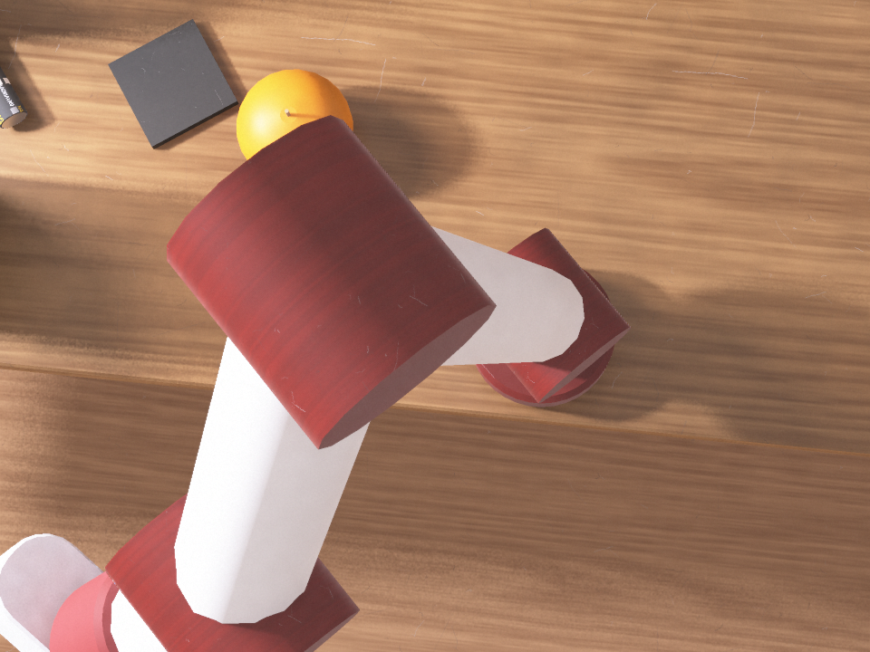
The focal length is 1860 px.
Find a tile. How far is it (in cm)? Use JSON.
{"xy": [173, 84], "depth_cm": 127.5}
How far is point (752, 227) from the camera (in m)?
1.25
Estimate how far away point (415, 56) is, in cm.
127.9
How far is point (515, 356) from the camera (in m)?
0.93
